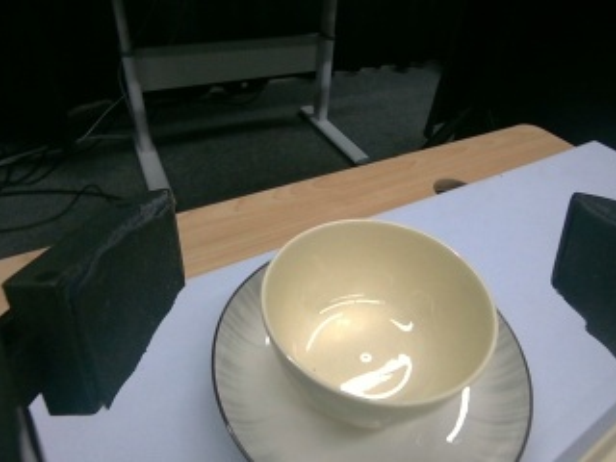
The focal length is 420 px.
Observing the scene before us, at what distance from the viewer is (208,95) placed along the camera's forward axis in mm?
2000

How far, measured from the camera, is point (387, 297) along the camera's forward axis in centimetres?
27.5

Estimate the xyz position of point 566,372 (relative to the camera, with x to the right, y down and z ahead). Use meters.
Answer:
(0.173, 0.095, 0.265)

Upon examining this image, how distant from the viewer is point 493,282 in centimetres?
32.6

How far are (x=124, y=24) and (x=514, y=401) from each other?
146.6 centimetres

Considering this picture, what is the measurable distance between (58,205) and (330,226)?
1.43m

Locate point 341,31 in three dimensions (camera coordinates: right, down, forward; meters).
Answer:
(0.180, -1.049, 2.186)

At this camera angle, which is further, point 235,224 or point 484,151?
point 484,151

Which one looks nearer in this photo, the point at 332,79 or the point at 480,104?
the point at 480,104

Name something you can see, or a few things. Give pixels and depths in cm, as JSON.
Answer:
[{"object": "bowl", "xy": [378, 314], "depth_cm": 28.1}]

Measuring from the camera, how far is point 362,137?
177.8 cm

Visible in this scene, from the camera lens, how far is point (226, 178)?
1.52 metres

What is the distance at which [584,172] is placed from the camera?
0.47 m

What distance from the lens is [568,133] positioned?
951 millimetres

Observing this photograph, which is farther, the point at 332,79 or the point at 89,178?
the point at 332,79

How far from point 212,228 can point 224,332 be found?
0.16 m

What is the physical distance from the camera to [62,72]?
5.325 ft

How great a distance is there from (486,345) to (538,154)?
425mm
